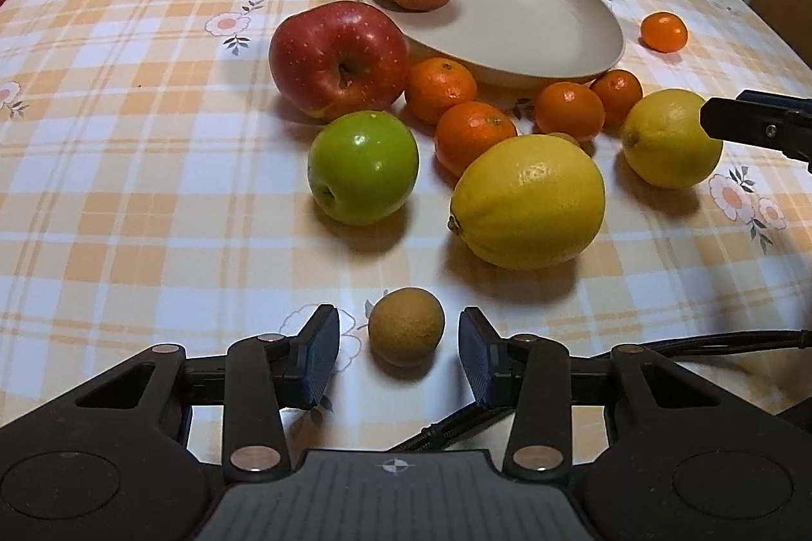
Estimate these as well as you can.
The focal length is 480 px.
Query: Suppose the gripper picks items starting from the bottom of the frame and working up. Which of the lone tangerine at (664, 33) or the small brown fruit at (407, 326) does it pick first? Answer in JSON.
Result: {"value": "the small brown fruit"}
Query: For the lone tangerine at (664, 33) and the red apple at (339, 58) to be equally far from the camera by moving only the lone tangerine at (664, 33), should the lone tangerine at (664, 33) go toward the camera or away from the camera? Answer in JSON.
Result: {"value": "toward the camera"}
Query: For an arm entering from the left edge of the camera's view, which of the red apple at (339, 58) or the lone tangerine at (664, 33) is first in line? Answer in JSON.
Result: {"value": "the red apple"}
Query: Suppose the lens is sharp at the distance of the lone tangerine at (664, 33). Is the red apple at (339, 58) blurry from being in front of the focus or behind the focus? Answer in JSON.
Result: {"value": "in front of the focus"}
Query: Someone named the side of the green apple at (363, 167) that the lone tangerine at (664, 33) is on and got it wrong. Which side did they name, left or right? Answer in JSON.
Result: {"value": "left"}
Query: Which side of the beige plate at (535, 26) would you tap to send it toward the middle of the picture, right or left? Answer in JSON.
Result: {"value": "right"}
